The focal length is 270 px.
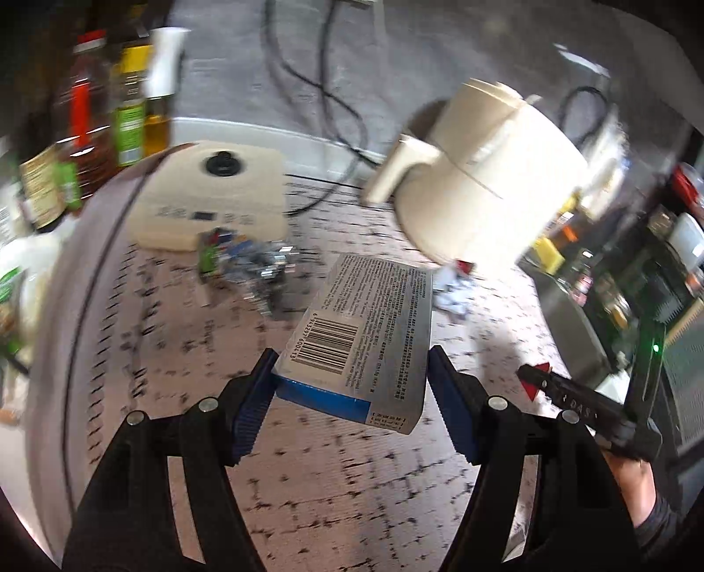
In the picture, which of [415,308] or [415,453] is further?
[415,453]

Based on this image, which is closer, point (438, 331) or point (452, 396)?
point (452, 396)

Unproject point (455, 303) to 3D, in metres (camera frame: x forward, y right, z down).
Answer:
(0.288, 0.116, 0.024)

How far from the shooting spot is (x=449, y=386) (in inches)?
3.35

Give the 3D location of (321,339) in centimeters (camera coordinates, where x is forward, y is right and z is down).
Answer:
(11.3, -1.3, 2.4)

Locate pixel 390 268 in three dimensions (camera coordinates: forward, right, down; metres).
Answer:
(0.149, 0.022, -0.008)

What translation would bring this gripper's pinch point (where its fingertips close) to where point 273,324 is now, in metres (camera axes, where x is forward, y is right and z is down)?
(0.094, -0.067, 0.001)

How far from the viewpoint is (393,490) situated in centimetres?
16.2

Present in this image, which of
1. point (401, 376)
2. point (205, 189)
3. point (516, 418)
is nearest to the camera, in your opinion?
point (516, 418)

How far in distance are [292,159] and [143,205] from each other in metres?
0.266

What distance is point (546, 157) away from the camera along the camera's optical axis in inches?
9.00

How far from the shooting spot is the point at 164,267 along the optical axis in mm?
213

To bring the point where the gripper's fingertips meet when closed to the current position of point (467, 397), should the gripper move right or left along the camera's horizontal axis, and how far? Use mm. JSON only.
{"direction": "right", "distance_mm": 37}

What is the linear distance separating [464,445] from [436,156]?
0.345 m

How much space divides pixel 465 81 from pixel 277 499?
23.75 inches

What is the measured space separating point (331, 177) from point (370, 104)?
14.6 cm

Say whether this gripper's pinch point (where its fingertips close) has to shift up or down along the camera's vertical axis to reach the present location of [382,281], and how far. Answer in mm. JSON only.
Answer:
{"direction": "up", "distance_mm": 35}

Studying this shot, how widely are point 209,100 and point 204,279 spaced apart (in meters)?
0.322

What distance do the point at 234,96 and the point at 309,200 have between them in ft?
0.713

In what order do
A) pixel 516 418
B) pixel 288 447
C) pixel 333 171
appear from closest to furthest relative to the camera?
1. pixel 516 418
2. pixel 288 447
3. pixel 333 171

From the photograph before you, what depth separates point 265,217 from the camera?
265mm

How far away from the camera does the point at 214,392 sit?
16.7cm

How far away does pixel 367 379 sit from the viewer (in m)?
0.103

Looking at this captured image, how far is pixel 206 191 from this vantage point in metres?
0.259

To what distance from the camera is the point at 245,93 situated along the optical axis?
31.9cm

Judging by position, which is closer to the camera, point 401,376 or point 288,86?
point 401,376

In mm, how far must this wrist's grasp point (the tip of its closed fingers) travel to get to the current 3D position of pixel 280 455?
102
